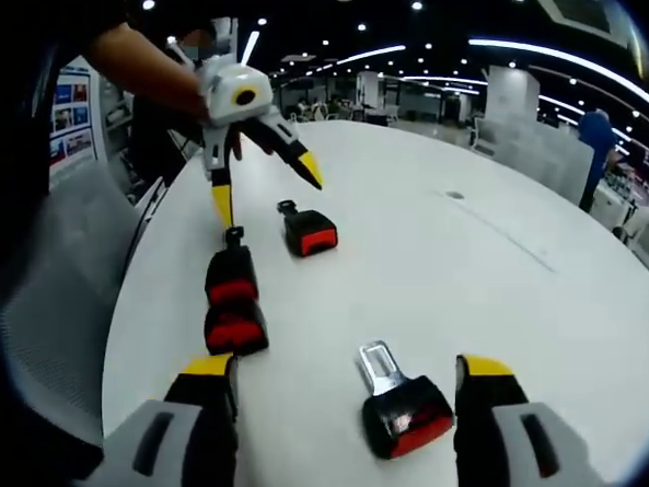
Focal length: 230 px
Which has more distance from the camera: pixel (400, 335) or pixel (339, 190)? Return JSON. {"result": "pixel (339, 190)"}
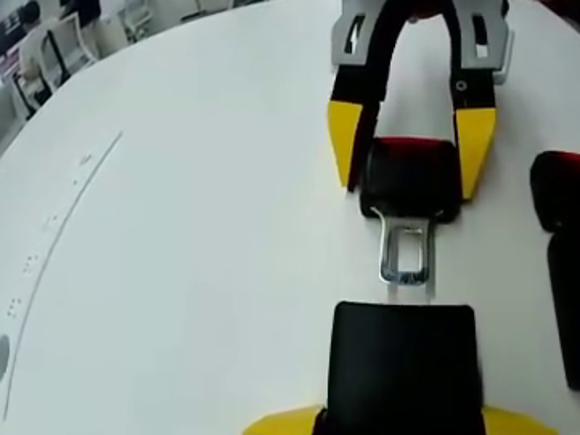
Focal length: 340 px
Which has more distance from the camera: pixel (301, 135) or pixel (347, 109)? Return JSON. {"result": "pixel (301, 135)"}
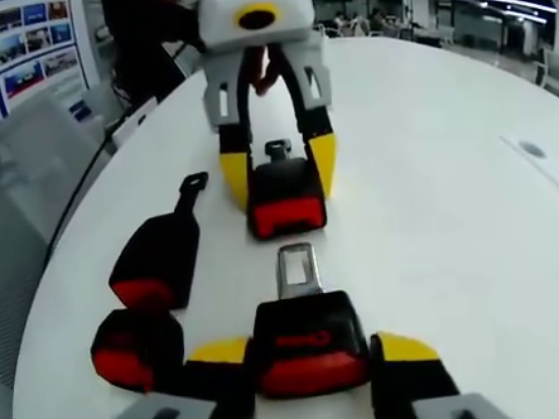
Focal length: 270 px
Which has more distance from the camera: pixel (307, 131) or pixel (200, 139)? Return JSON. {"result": "pixel (200, 139)"}
